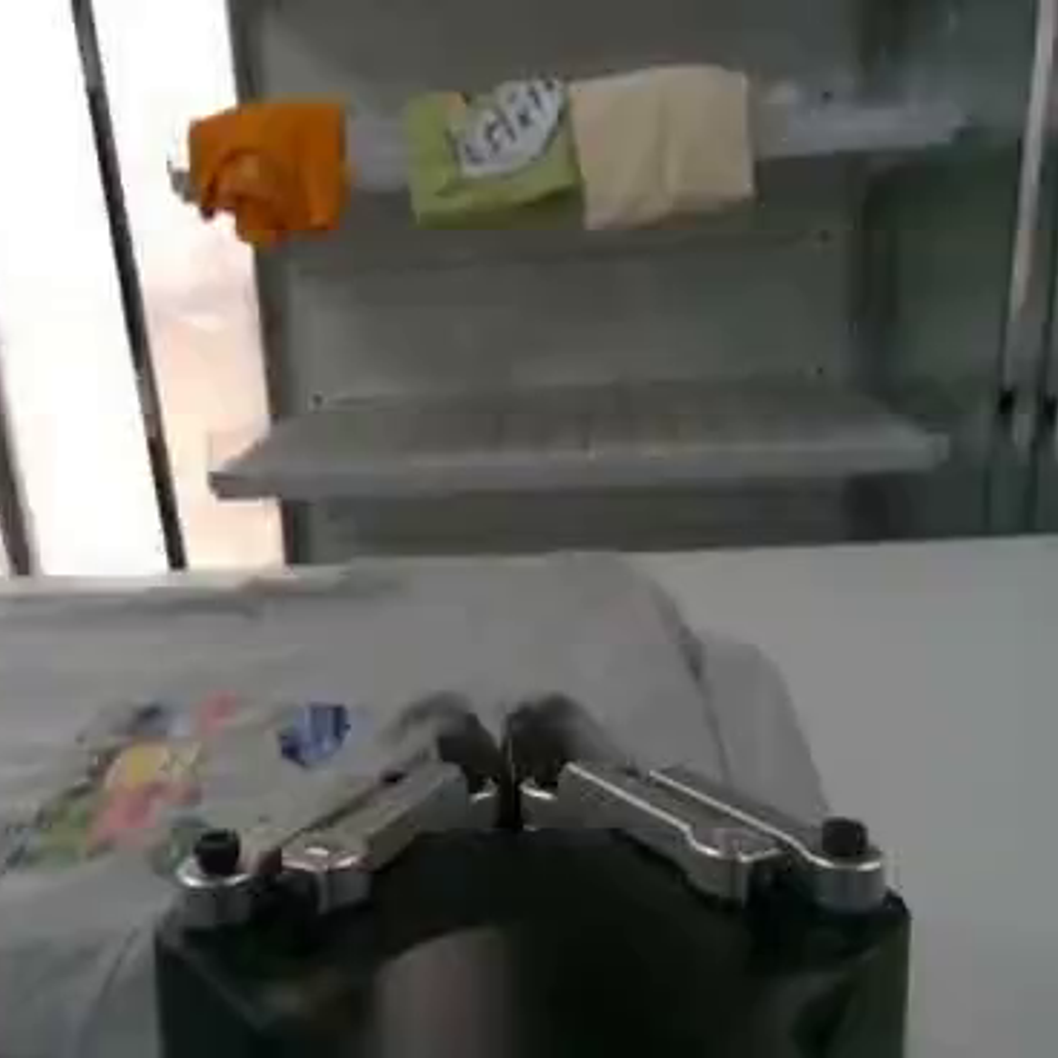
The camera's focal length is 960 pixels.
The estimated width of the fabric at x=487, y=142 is 184 millimetres.
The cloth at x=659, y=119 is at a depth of 1041 millimetres.
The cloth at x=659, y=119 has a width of 188 millimetres.
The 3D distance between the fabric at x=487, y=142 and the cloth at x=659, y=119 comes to 191 millimetres.
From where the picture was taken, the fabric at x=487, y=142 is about 1065 millimetres away.
